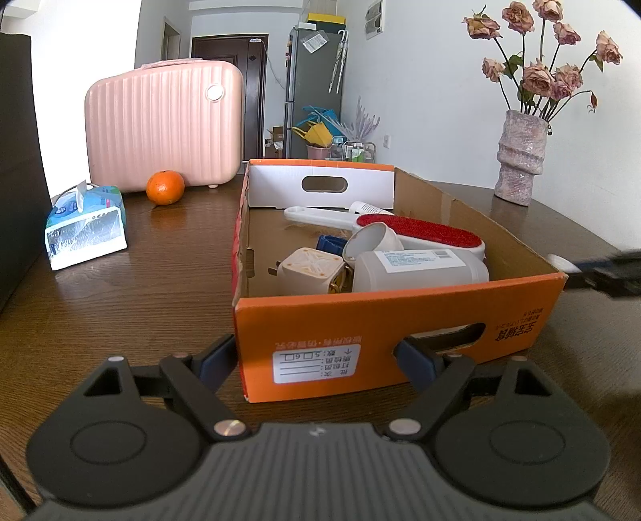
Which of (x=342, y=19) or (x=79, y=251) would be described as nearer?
(x=79, y=251)

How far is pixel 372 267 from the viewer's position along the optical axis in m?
0.16

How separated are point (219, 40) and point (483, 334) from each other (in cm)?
507.7

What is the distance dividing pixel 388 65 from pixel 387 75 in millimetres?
82

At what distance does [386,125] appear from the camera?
1.88 metres

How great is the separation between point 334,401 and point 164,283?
0.19m

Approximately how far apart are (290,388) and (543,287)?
0.16 m

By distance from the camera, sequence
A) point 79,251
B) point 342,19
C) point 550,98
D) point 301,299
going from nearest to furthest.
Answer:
point 301,299 → point 79,251 → point 550,98 → point 342,19

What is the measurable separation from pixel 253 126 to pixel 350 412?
15.933 feet

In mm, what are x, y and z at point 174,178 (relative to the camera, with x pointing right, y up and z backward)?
(-226, 139, -416)

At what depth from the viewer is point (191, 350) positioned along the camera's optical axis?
18.5 centimetres

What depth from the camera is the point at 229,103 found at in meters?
0.43

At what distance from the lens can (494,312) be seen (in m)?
0.15

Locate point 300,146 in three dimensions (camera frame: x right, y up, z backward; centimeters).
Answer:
(-19.0, 125.0, -291.8)

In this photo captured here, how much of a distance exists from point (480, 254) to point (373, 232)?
0.302 ft

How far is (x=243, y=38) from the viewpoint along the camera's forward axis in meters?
3.48

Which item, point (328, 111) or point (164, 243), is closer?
point (164, 243)

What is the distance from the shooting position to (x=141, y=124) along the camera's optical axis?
0.40m

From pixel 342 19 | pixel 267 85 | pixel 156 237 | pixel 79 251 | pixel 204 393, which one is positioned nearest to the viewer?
pixel 204 393

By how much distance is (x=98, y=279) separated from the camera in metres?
0.24

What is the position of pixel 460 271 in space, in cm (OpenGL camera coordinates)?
(8.4, -0.2, -16.3)

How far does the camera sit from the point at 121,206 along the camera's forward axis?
32.9cm

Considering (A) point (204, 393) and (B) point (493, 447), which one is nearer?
(B) point (493, 447)
